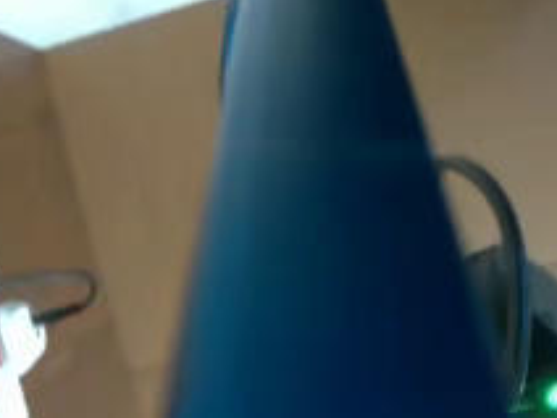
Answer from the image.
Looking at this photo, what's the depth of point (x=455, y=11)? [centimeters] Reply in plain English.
98 cm, roughly.
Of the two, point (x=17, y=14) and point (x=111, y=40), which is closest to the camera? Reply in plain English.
Point (x=17, y=14) is closest.
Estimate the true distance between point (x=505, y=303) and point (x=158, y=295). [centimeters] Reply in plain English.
I'd say 81 cm.
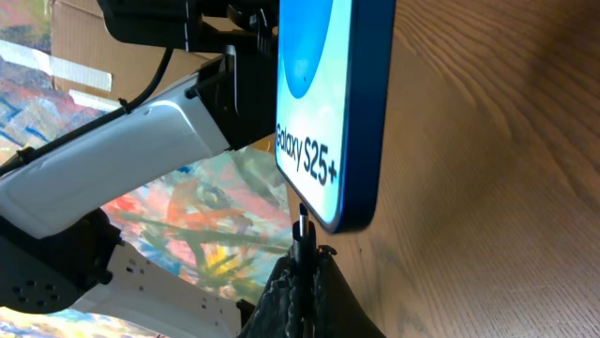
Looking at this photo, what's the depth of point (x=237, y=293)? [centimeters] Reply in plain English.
144 cm, roughly.
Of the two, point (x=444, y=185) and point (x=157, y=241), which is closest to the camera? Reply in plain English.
Point (x=444, y=185) is closest.
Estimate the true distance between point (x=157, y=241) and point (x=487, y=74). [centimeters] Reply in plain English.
I'd say 118 cm.
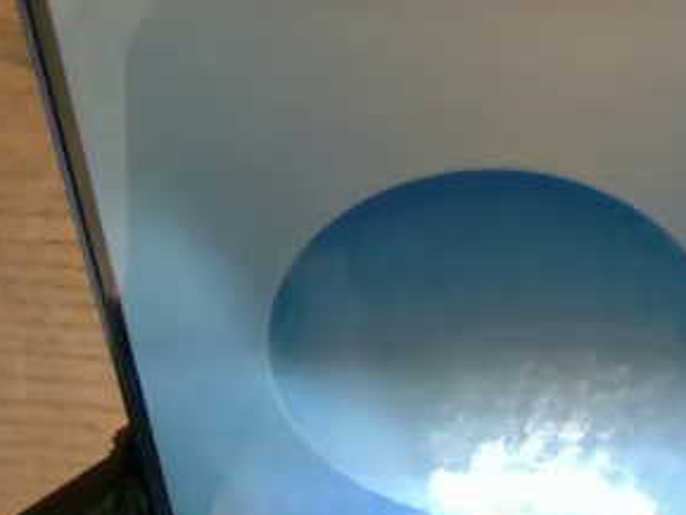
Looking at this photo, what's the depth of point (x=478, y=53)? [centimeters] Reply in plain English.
6 cm, roughly.
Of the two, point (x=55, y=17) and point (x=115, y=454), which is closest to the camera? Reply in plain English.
Point (x=55, y=17) is closest.
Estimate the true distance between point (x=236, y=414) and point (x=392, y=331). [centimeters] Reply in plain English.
I'd say 2 cm.
